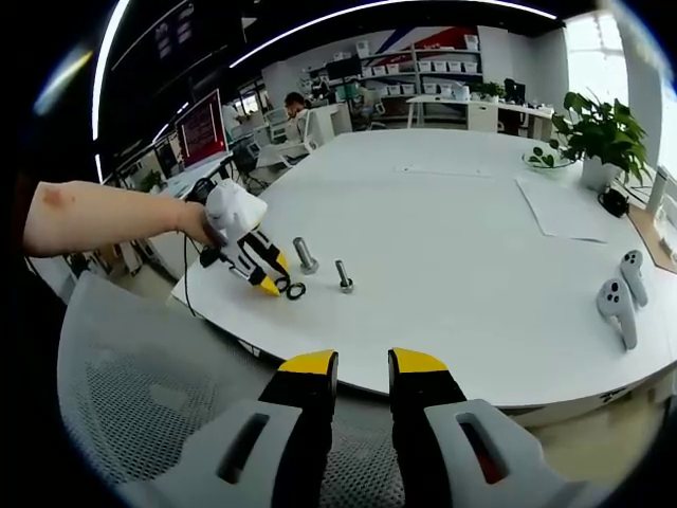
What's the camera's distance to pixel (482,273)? Looks like 311 millimeters.
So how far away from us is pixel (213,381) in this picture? It's 253 millimeters away.
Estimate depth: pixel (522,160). Approximately 593 millimeters.
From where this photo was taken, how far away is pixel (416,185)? I'd estimate 548 millimeters.
